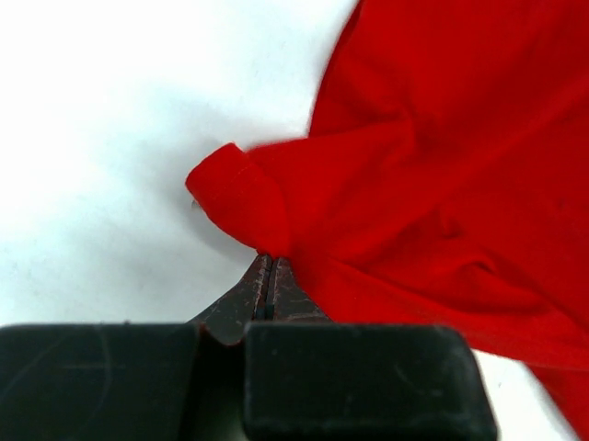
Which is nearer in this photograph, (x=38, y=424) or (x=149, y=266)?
(x=38, y=424)

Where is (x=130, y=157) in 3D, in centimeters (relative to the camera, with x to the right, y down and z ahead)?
(-7.8, -3.3, 17.9)

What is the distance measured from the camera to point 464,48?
0.168 m

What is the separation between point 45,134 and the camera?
0.175 metres

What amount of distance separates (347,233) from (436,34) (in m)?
0.102

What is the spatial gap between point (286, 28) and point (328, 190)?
0.081 metres

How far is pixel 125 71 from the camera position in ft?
0.562

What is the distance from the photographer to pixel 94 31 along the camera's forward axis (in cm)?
16.7

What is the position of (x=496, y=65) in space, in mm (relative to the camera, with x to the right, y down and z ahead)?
(99, -75, 169)

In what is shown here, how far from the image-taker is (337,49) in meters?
0.171

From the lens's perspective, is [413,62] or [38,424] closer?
[38,424]

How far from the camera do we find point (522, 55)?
0.554ft

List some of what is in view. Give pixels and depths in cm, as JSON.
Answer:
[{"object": "red t-shirt", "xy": [442, 184], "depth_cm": 17.2}]

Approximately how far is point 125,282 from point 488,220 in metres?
0.189

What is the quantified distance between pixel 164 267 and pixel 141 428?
0.559ft

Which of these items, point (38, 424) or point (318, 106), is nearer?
point (38, 424)

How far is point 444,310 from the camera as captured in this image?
0.580 ft

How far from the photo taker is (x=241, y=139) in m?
0.180
